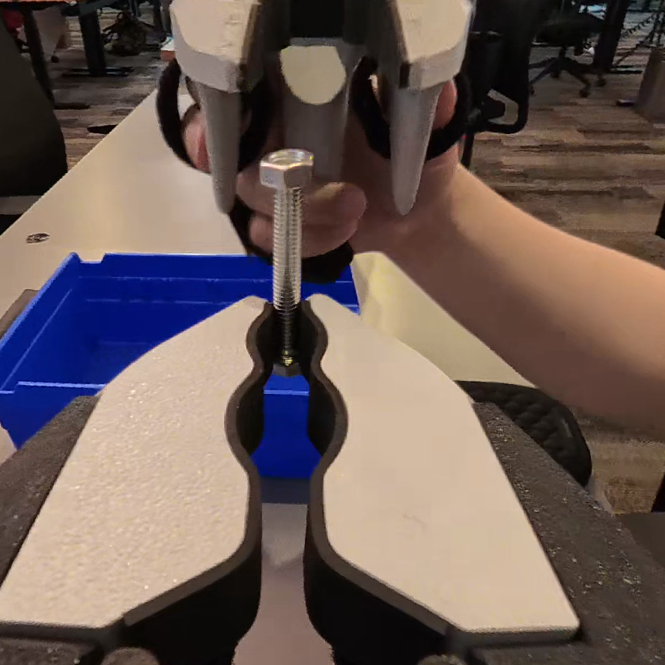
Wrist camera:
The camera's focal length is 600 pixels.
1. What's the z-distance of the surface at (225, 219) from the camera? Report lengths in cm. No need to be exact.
100 centimeters
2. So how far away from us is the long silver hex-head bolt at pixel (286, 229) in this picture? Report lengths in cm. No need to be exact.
12 centimeters
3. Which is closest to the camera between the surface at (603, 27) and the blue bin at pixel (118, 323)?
the blue bin at pixel (118, 323)
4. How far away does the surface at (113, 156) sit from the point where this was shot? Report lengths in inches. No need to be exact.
50 inches
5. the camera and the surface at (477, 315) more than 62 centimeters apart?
nope
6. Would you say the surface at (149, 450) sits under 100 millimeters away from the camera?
yep
